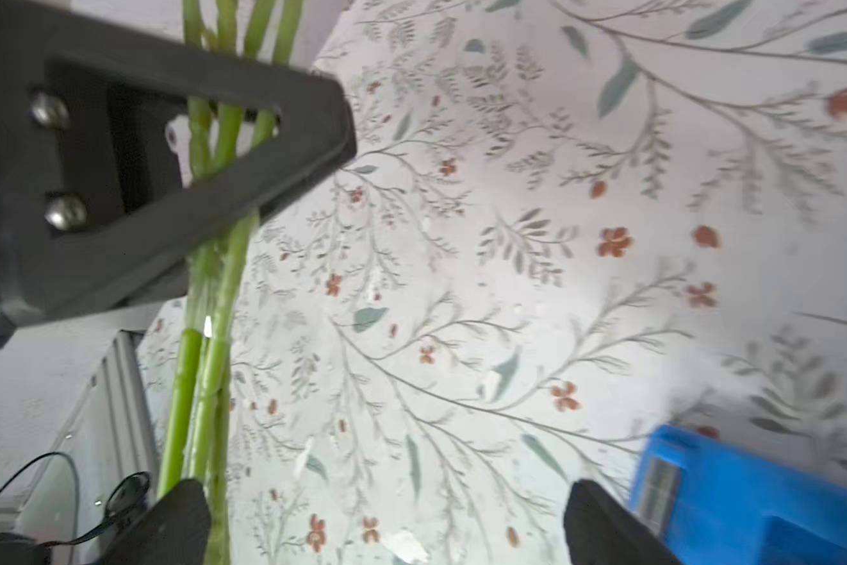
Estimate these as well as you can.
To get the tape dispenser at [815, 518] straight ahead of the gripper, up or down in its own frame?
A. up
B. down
B
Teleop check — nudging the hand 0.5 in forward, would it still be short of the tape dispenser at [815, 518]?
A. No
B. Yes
B
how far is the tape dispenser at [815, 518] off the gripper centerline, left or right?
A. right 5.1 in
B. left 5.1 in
A
